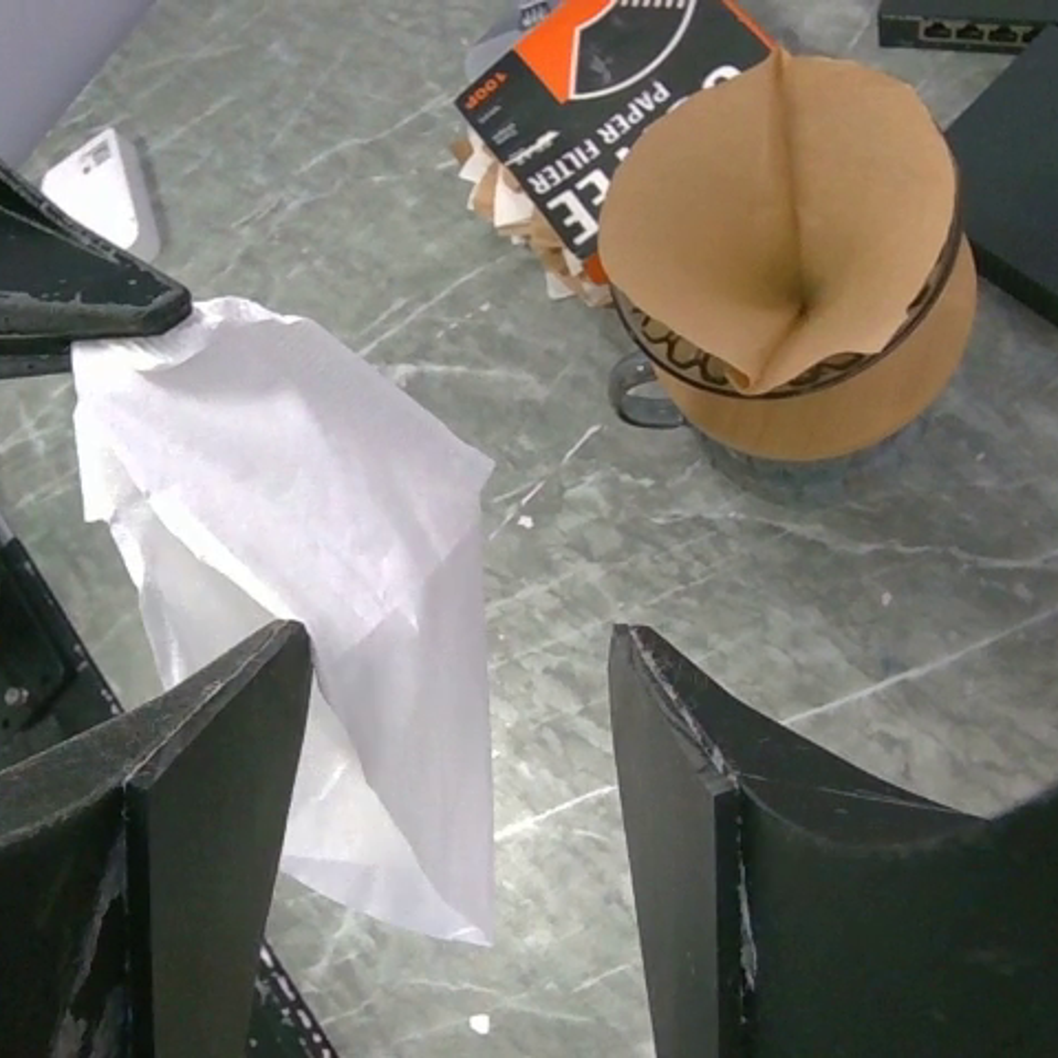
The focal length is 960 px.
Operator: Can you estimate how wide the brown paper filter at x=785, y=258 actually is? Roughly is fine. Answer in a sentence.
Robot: That'd be about 101 mm.
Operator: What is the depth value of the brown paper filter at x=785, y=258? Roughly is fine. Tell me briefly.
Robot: 353 mm.
